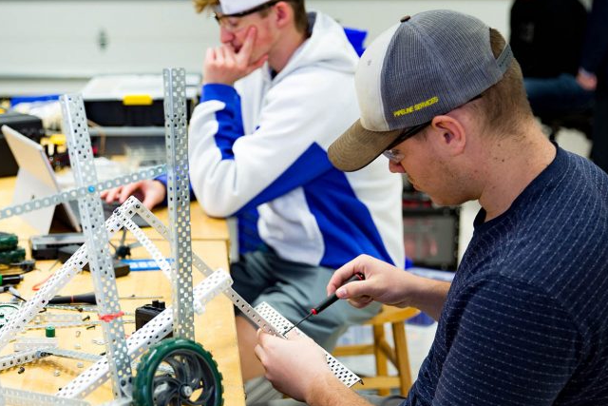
[request] What distance separates the gray trucker cap located at (417,79) from the camera? In meters, please. Digits only.
[reply] 1.79
